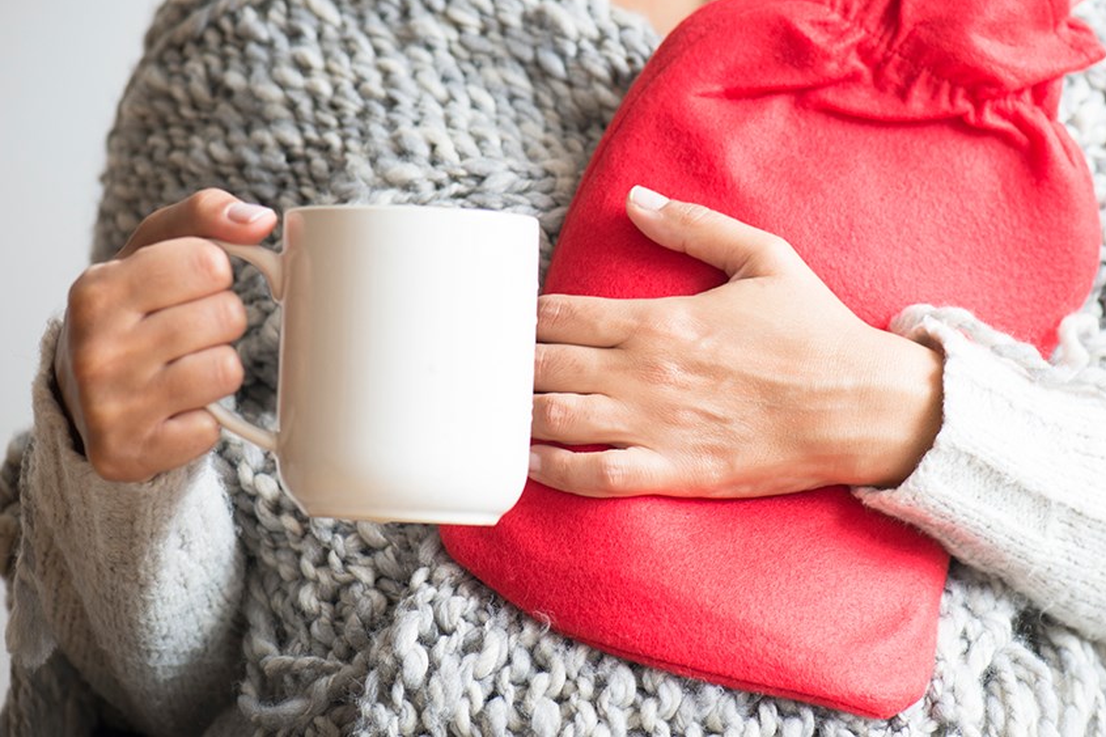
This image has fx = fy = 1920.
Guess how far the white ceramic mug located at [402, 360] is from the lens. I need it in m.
0.585 metres.
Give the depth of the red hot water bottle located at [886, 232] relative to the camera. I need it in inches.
28.6 inches or so.
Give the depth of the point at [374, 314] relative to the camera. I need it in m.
Maybe 0.585 metres.
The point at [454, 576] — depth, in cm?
71.3 centimetres, roughly.
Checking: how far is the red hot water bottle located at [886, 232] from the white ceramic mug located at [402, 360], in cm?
I get 22.0 centimetres.
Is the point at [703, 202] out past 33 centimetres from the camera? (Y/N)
Y
